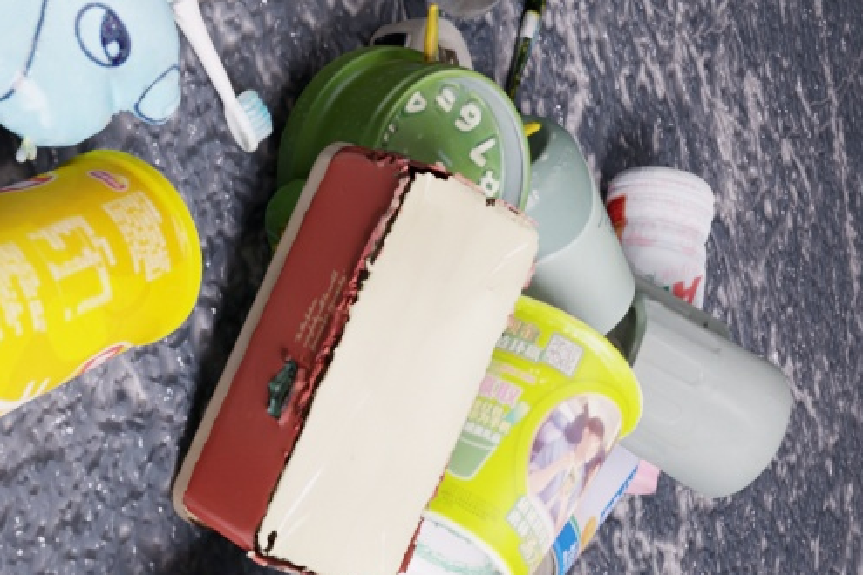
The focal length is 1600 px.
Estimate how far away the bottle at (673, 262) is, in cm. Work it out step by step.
Edges: (654, 165), (654, 492)
True size ≈ 20.1 cm
Size in pixels = 492 - 165 = 327 px
Depth = focal length · true size / size in pixels = 1600 · 20.1 / 327 = 98.3 cm
